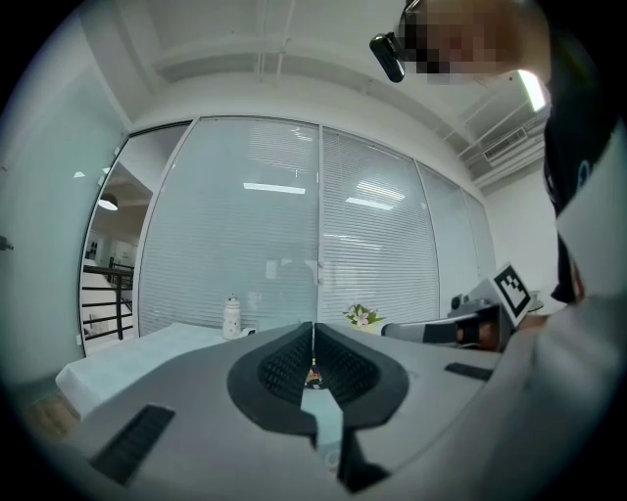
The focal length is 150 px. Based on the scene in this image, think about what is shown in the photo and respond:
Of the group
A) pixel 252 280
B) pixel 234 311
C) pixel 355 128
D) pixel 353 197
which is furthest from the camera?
pixel 355 128

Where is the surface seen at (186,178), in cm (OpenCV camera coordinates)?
(-84.5, -48.8, 74.6)

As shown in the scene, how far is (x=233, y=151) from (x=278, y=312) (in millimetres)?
1117

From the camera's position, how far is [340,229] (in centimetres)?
92.4

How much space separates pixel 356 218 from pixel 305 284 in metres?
0.55

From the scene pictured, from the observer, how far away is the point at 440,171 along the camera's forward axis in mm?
1423

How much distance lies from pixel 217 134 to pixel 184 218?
72.9 centimetres

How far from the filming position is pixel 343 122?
3.803 feet

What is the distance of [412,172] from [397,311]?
136.8 centimetres

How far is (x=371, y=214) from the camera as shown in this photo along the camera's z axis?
100.8cm

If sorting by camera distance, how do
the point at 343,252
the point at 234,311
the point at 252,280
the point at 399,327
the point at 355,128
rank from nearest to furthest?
the point at 399,327 < the point at 234,311 < the point at 252,280 < the point at 343,252 < the point at 355,128

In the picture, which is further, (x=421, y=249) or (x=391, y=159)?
(x=391, y=159)

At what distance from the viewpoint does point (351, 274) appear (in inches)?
34.81

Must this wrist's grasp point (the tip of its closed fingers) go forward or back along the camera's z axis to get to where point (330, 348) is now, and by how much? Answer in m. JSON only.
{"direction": "back", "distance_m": 0.025}

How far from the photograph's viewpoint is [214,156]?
81.5cm

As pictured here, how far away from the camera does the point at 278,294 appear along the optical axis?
77.3 centimetres

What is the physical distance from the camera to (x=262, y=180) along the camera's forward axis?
0.86 meters

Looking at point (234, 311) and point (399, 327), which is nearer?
point (399, 327)

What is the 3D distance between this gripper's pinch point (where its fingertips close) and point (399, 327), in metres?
0.09

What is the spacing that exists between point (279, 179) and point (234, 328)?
882 millimetres

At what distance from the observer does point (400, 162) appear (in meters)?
1.24

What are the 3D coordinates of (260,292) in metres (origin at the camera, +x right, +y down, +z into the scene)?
(-0.287, 0.219, 0.753)

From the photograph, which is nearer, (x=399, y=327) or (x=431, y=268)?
(x=399, y=327)

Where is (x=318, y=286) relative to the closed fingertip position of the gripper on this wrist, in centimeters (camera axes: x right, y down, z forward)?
(2.1, 14.2, 70.6)

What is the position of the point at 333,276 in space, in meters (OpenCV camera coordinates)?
(0.117, 0.147, 0.855)

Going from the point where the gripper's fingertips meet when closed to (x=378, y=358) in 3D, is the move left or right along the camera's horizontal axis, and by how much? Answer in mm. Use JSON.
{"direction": "right", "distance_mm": 23}

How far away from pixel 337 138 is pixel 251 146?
0.73 m
